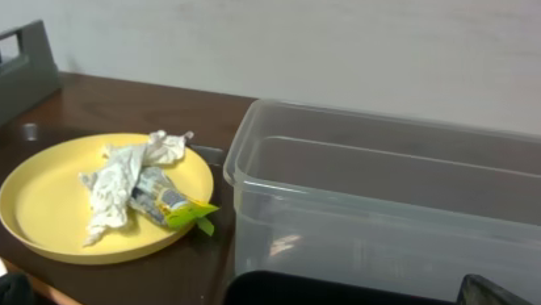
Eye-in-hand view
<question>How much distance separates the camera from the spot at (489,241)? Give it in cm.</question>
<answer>About 25.1 cm from the camera.</answer>
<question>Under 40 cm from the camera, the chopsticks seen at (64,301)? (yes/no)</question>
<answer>Yes.</answer>
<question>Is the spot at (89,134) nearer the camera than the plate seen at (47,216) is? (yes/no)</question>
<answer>No.</answer>
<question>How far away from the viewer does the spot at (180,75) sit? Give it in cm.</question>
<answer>Around 62.9 cm.</answer>
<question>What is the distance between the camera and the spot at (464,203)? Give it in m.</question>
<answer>Maybe 0.385 m.</answer>
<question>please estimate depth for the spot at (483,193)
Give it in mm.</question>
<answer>Roughly 378 mm from the viewpoint.</answer>
